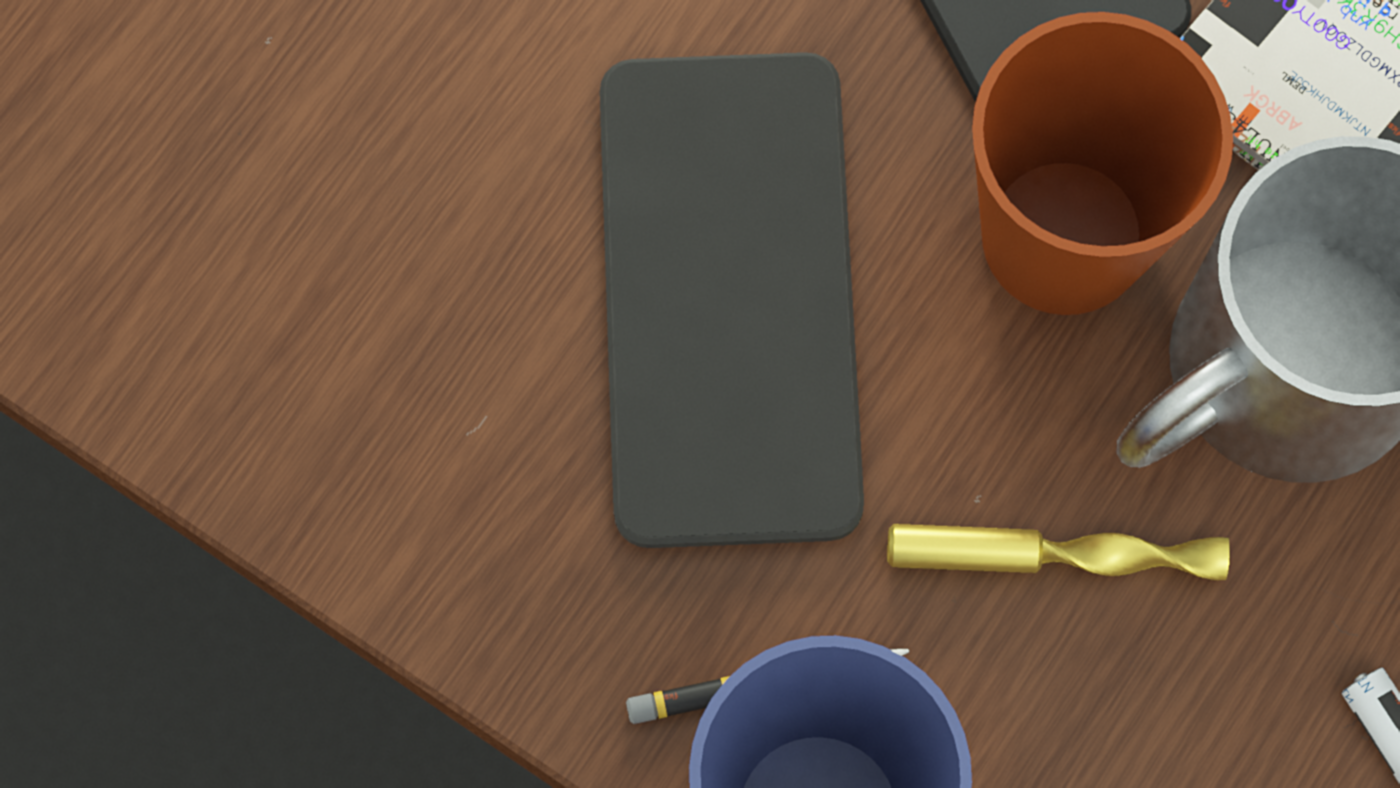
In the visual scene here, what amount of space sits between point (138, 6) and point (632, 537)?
0.237 meters

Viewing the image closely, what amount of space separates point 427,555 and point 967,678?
0.167 meters

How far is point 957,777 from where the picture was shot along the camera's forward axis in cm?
78.9

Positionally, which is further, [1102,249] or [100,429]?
[100,429]

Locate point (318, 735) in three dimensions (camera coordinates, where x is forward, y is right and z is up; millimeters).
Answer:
(1677, -218, -195)

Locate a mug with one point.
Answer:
(1301, 314)

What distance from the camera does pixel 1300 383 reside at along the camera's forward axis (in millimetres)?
815

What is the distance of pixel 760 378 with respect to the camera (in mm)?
900

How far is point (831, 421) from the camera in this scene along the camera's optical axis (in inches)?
35.28

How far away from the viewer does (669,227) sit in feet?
2.995

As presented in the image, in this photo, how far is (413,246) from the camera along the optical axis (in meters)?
0.920

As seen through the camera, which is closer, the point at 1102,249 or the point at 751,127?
the point at 1102,249

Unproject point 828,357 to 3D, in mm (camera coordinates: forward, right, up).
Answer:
(902, 39, 11)

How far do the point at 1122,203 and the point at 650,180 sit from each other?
148 mm

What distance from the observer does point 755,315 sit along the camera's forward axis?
0.905 metres

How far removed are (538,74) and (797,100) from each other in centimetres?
8.3

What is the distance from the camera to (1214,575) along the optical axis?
34.80 inches

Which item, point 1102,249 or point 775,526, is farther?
point 775,526
